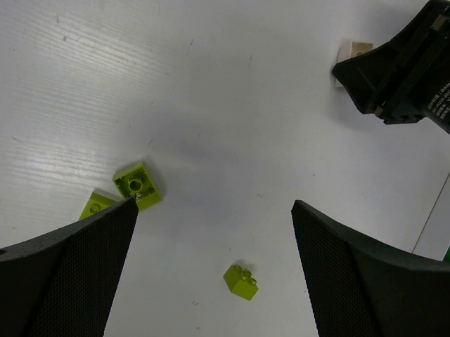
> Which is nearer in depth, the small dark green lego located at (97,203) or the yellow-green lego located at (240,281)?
the small dark green lego
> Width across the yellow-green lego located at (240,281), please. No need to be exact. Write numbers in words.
forty-three millimetres
